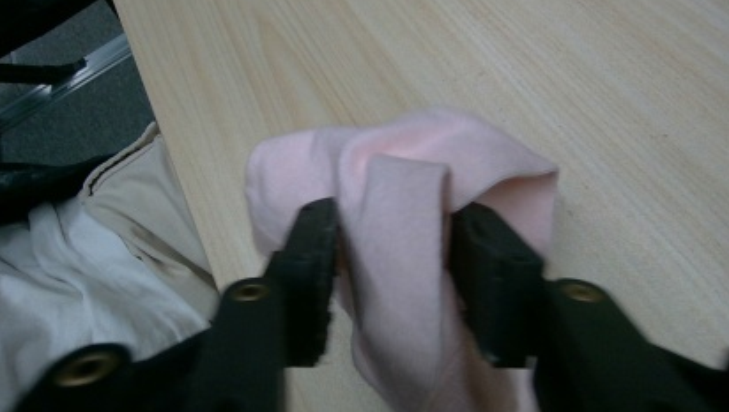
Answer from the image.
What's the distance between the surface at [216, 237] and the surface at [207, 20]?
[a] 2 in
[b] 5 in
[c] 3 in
[b]
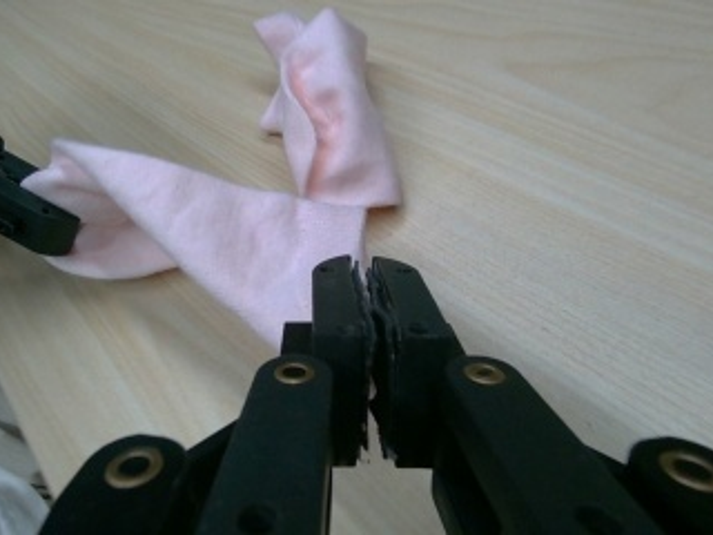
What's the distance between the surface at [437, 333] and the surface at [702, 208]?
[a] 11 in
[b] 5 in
[b]
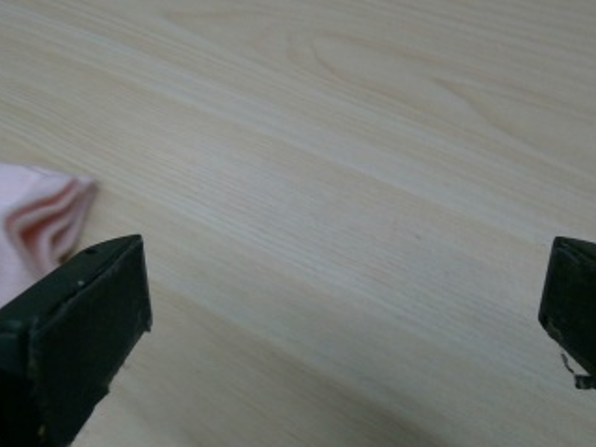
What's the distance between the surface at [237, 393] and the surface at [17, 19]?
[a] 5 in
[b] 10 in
[b]
